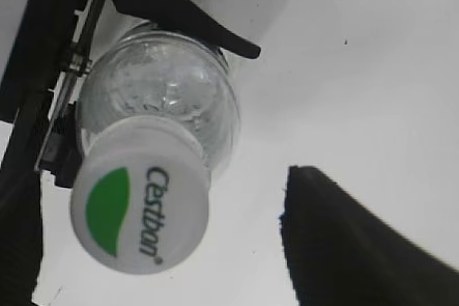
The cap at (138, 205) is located 1.2 centimetres from the end effector's fingertips.
